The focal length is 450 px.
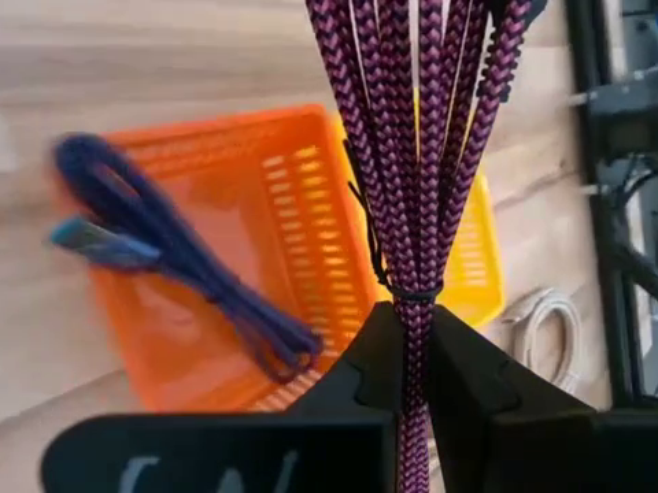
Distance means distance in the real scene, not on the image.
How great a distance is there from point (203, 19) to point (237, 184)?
0.275 ft

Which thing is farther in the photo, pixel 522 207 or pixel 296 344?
pixel 522 207

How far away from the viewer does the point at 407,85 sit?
0.253ft

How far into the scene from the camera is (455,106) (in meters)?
0.079

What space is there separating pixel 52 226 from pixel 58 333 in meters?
0.044

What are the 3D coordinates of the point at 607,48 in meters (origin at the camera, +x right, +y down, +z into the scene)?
(0.343, -0.244, 0.512)

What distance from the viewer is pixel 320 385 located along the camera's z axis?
0.221ft

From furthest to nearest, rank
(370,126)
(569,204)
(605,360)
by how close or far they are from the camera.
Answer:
(605,360)
(569,204)
(370,126)

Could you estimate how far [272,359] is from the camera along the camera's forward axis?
242 mm

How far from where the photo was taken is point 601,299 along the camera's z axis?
544 mm

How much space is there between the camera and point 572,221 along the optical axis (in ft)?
1.619

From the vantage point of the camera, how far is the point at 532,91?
0.436 meters

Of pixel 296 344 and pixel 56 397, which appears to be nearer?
pixel 56 397

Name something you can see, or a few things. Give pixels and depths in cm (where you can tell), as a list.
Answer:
- orange basket [199,315]: 22.8 cm
- blue cable [189,258]
- bundled purple braided USB cable [405,151]

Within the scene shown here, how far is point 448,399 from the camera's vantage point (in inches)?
2.89

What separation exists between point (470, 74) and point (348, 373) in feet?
0.183

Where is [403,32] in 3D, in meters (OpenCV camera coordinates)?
(0.013, -0.036, 0.074)

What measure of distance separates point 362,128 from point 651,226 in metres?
3.853
